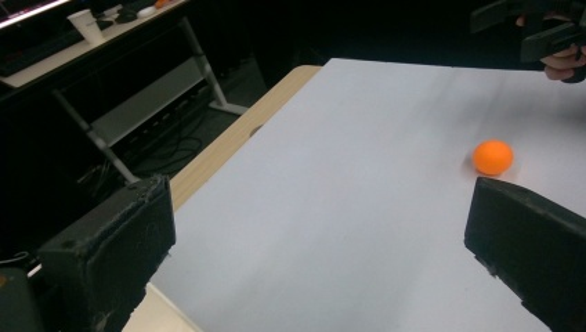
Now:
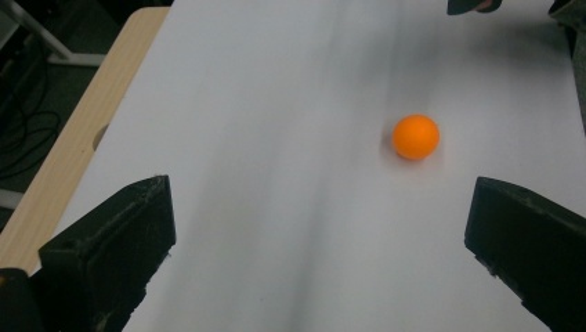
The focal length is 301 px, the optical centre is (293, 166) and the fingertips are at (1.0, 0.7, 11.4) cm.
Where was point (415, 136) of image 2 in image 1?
[492, 154]
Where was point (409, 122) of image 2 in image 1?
[488, 145]
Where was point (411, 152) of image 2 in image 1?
[487, 168]
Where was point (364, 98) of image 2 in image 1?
[455, 133]
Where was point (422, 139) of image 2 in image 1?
[497, 157]
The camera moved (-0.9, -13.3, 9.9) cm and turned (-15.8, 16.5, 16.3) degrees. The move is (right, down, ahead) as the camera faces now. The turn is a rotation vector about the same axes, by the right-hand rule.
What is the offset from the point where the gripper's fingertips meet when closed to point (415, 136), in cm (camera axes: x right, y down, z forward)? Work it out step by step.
In image 1: (492, 154)
Lens distortion: small
Without the rotation = (492, 154) rotated by (15.8, -16.5, -16.3) degrees = (373, 34)
Shift in y = 34 - 136 = -102 px
Pixels from centre = 34 - 166 = -132 px
Depth = (focal length × move down - pixels from centre × move ahead) / shift = (301 × (-13.3) - (-132) × 9.9) / (-102) = (-4003.3 - (-1306.8)) / (-102) = -2696.5 / (-102) = 26.4 cm
Right of the camera = (x - centre x) × depth / focal length = (415 - 293) × 26.4 / 301 = 10.7 cm
Down from the camera = (y - centre y) × depth / focal length = (136 - 166) × 26.4 / 301 = -2.6 cm
From the fingertips = (right, down, depth) - fingertips = (10.7, -2.6, 26.4) - (1.0, 0.7, 11.4) = (9.7, -3.3, 15.0) cm
Between the fingers? no
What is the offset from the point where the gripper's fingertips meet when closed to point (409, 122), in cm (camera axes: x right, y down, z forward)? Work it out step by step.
In image 1: (488, 145)
Lens distortion: small
Without the rotation = (488, 145) rotated by (15.8, -16.5, -16.3) degrees = (368, 26)
Shift in y = 26 - 122 = -96 px
Pixels from centre = 26 - 166 = -140 px
Depth = (focal length × move down - pixels from centre × move ahead) / shift = (301 × (-13.3) - (-140) × 9.9) / (-96) = (-4003.3 - (-1386)) / (-96) = -2617.3 / (-96) = 27.3 cm
Right of the camera = (x - centre x) × depth / focal length = (409 - 293) × 27.3 / 301 = 10.5 cm
Down from the camera = (y - centre y) × depth / focal length = (122 - 166) × 27.3 / 301 = -4.0 cm
From the fingertips = (right, down, depth) - fingertips = (10.5, -4.0, 27.3) - (1.0, 0.7, 11.4) = (9.5, -4.7, 15.9) cm
Between the fingers? no
